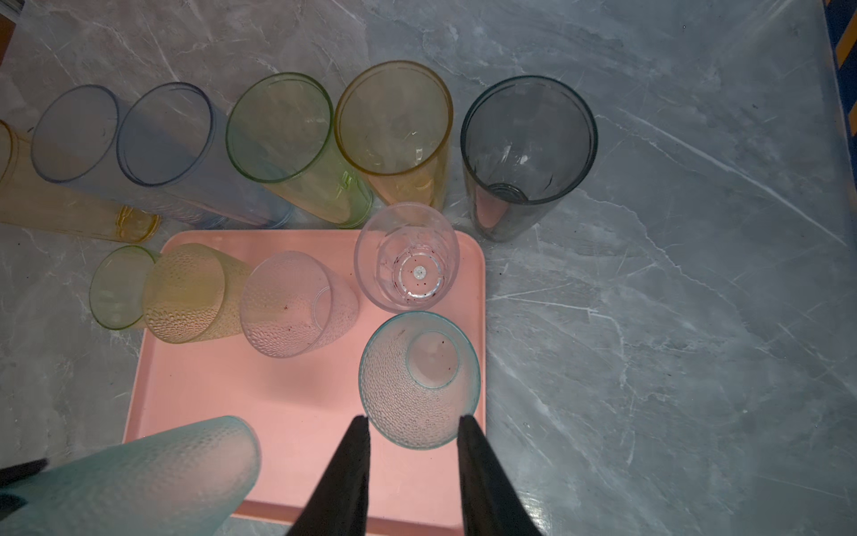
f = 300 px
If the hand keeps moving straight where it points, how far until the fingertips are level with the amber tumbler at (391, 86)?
18.8 cm
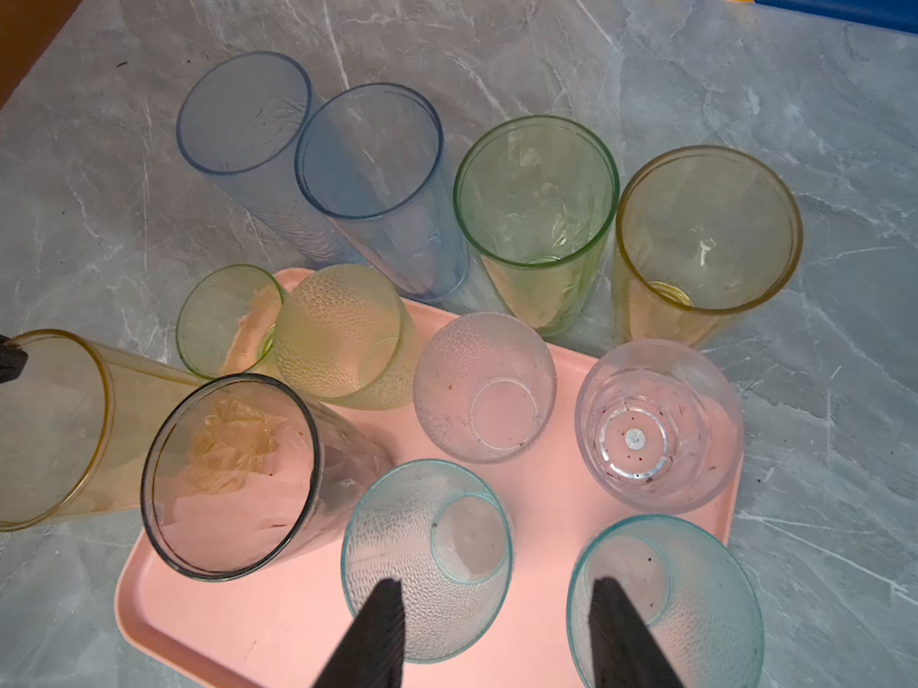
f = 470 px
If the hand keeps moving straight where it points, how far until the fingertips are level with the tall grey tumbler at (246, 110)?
27.4 cm
